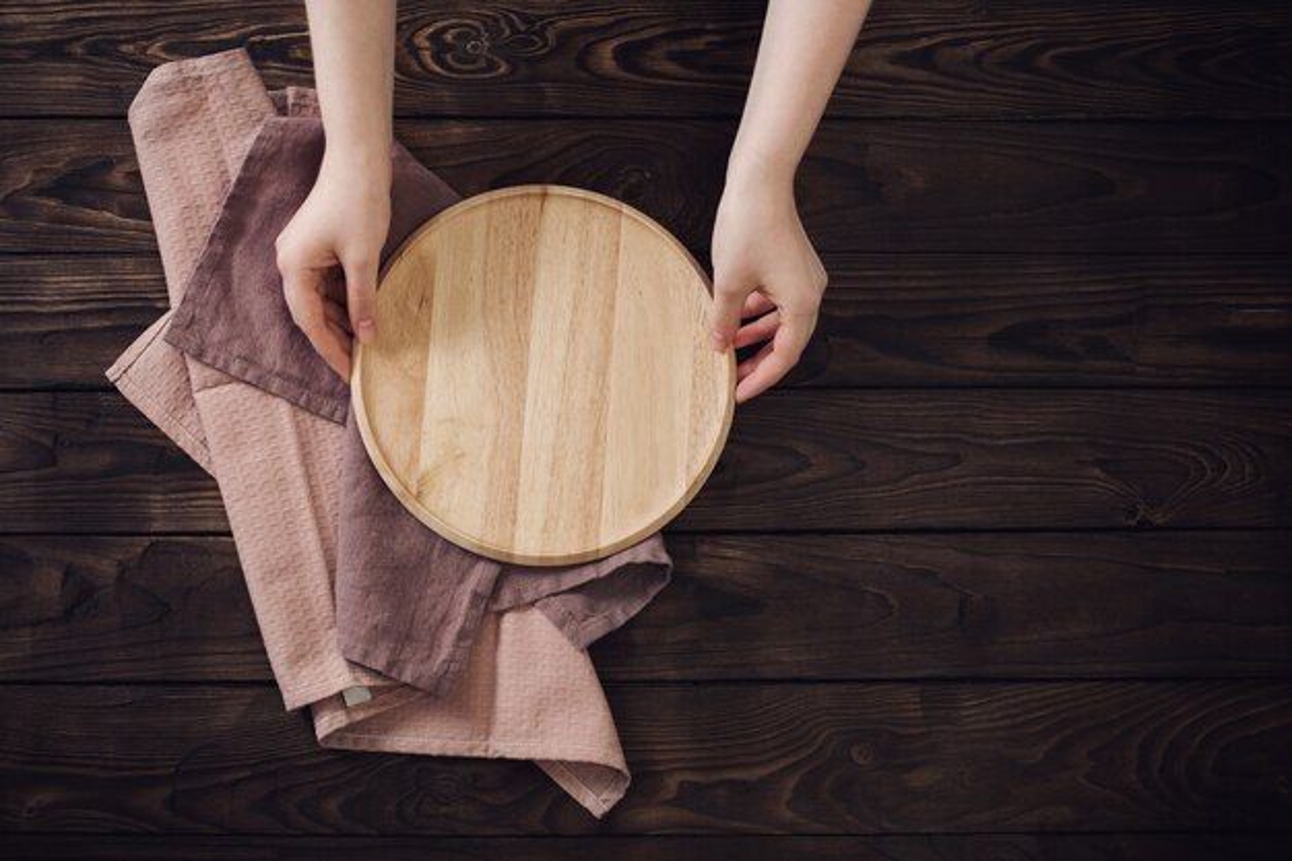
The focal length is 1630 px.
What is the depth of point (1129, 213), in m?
1.237
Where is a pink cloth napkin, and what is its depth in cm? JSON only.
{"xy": [316, 469], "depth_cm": 112.7}
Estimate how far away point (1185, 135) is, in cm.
124.5
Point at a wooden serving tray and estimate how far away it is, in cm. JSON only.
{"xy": [541, 376], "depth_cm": 107.6}
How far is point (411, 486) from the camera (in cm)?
106.0
